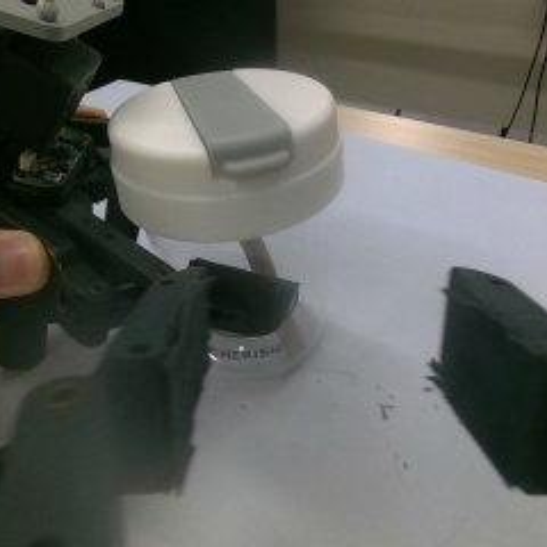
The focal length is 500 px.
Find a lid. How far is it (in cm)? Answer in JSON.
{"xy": [226, 147], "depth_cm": 13.9}
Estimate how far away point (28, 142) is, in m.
0.151
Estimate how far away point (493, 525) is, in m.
0.165
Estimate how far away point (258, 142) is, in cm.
14.2
